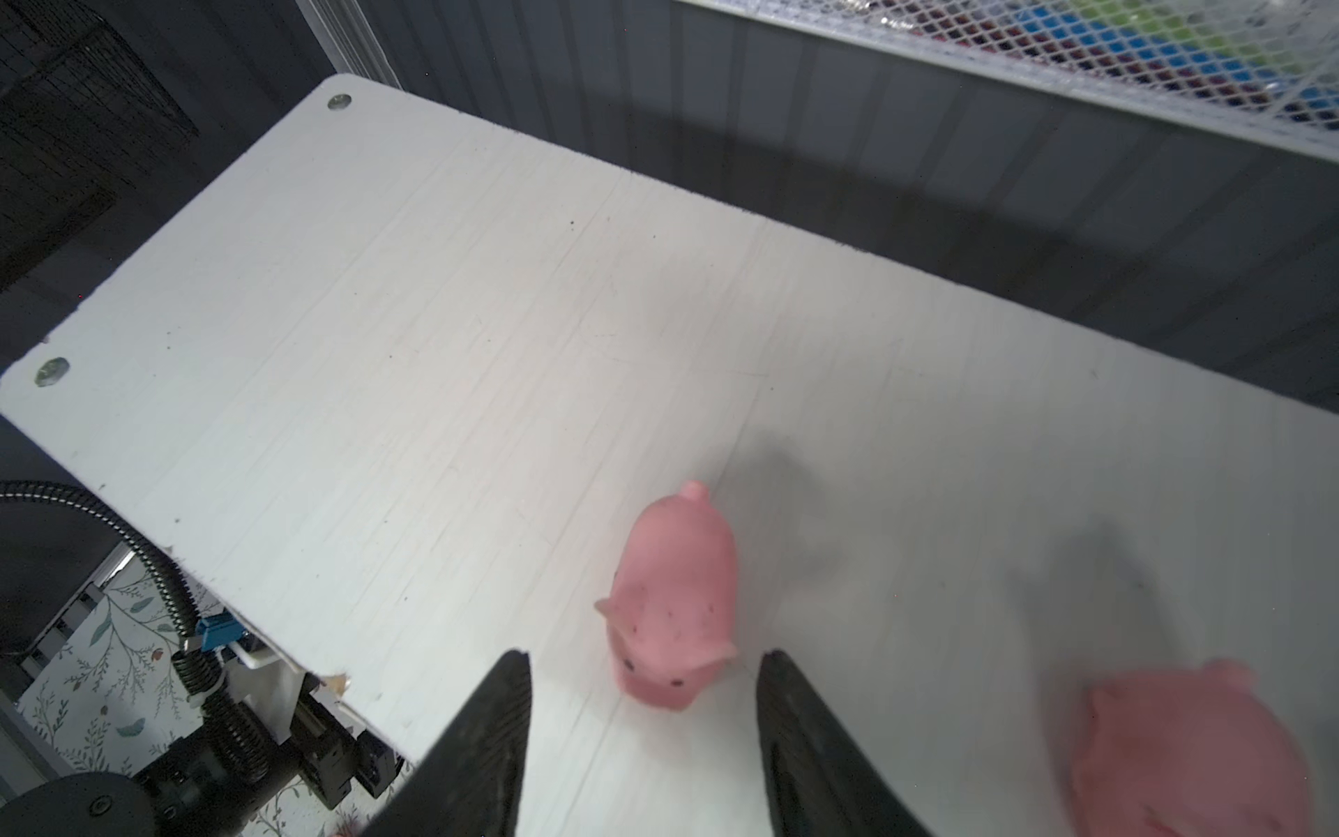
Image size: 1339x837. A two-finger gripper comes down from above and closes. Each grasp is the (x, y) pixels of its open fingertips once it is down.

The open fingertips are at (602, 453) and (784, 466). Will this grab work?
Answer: No

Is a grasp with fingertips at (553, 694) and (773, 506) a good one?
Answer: Yes

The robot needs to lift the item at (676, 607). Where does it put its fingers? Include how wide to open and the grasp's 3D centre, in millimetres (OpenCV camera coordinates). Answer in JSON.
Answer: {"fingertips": [[575, 572], [775, 612]], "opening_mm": 54, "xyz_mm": [7, 46, 126]}

